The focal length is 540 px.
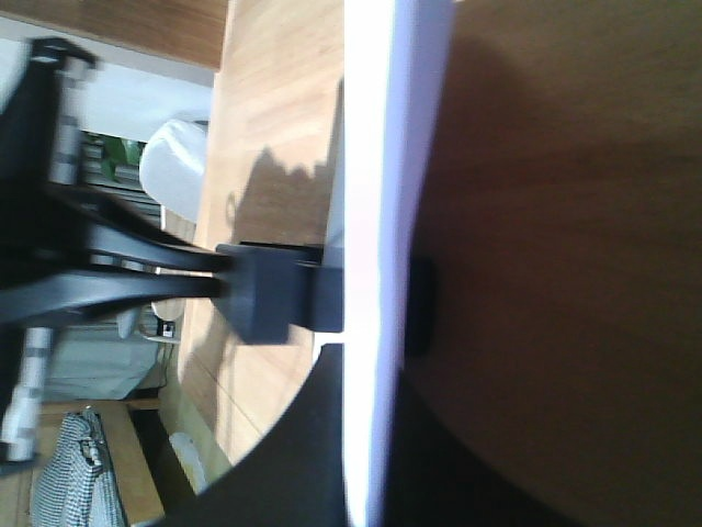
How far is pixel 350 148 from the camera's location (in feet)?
0.270

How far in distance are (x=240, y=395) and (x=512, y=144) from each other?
11.03 inches

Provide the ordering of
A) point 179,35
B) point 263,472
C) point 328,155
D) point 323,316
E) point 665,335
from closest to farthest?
point 263,472 → point 665,335 → point 323,316 → point 328,155 → point 179,35

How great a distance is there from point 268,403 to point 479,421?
196 mm

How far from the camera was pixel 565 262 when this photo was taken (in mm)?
156

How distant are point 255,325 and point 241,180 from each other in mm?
278

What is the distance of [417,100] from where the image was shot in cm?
7.7

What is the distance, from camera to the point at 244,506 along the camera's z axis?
0.200 feet

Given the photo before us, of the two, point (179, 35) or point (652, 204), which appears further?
point (179, 35)

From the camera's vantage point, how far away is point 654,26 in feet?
0.464

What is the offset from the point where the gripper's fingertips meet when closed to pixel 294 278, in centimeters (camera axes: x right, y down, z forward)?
(-1.8, -2.0, 4.7)

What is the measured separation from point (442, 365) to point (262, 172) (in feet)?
0.775

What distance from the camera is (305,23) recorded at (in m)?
0.346

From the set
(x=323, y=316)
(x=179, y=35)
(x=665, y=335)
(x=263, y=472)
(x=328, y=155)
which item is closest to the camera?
(x=263, y=472)

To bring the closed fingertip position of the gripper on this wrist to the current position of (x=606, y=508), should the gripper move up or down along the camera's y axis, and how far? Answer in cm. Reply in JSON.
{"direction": "down", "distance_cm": 3.6}

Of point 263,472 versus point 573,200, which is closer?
point 263,472

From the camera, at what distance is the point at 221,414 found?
0.412 meters

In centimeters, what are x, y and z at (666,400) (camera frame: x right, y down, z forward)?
(7.4, 3.6, 13.0)

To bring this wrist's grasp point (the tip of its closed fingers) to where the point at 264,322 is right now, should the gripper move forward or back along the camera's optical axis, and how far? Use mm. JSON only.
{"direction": "forward", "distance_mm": 41}

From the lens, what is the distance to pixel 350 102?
0.081 metres

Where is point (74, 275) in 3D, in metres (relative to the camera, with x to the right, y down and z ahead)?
(-0.091, 0.009, 0.179)

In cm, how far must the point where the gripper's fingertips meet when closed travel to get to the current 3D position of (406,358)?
9.1

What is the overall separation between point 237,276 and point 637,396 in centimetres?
11.7

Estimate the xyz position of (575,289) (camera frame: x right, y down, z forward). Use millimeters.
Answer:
(62, 12, 152)

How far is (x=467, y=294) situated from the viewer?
0.185 metres

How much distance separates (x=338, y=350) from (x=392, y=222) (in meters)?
0.043
